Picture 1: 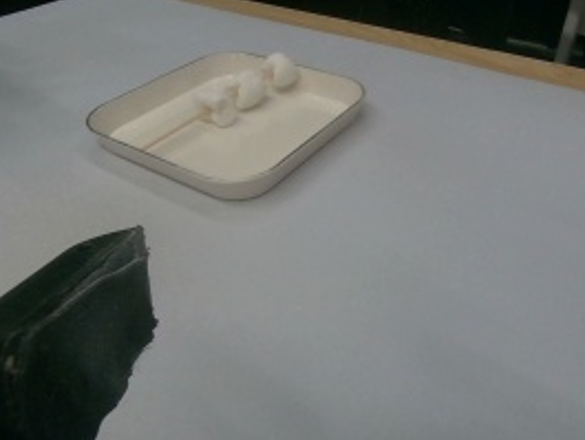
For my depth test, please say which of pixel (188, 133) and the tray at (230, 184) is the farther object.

Pixel (188, 133).

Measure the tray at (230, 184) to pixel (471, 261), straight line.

132 millimetres.

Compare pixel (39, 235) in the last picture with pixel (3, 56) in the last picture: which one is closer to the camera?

Pixel (39, 235) in the last picture.

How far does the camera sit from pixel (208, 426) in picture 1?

177 millimetres.

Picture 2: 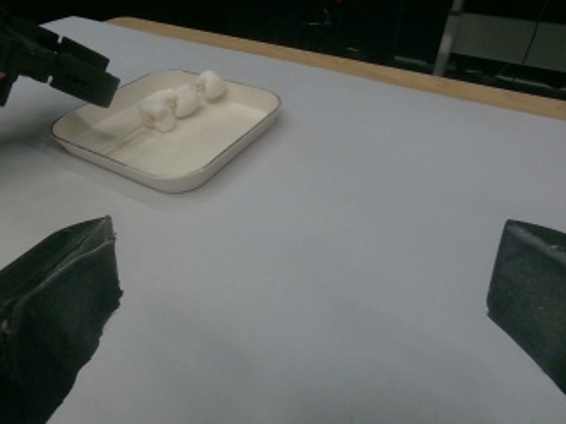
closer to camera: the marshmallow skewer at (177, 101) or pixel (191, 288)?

Pixel (191, 288).

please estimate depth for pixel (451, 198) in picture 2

263 millimetres.

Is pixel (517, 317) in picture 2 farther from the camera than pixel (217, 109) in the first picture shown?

Nope.

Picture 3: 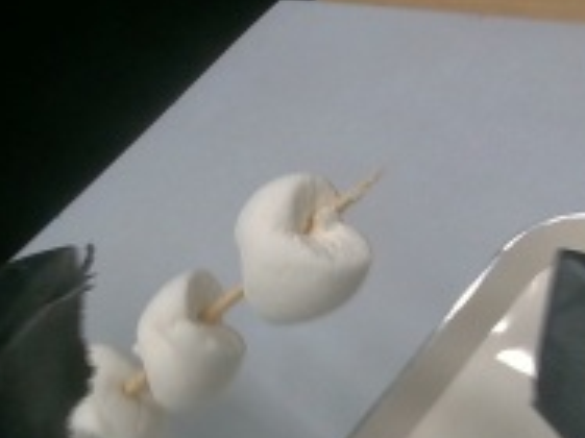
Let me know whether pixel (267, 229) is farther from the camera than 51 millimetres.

Yep.

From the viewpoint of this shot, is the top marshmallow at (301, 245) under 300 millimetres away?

Yep.

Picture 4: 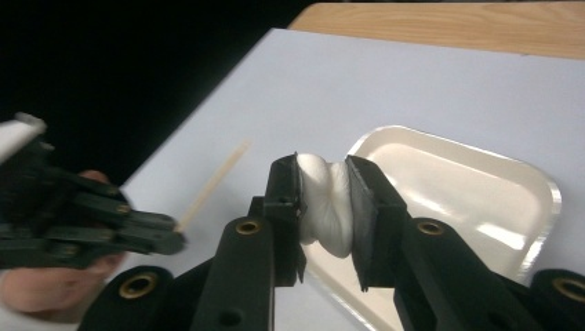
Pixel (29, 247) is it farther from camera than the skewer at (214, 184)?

Nope.

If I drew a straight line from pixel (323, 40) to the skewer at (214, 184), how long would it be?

259 millimetres.

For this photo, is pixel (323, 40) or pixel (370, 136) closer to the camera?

Pixel (370, 136).

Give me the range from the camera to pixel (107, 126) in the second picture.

330 millimetres.

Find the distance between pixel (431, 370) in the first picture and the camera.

185 millimetres.

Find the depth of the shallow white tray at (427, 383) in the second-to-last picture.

251 millimetres.

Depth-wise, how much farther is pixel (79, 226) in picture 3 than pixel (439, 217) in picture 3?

157 millimetres.

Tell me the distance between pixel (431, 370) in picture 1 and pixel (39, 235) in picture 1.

213 millimetres.

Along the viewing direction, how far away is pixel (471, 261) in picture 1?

228 millimetres.

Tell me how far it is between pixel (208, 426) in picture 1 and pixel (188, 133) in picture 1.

214 millimetres.

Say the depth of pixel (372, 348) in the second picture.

179 millimetres.

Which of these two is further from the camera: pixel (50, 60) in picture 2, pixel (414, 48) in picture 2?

Pixel (414, 48) in picture 2.

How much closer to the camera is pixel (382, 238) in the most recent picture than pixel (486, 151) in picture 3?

258 millimetres.

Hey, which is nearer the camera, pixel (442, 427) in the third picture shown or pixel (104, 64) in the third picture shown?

Pixel (442, 427) in the third picture shown.

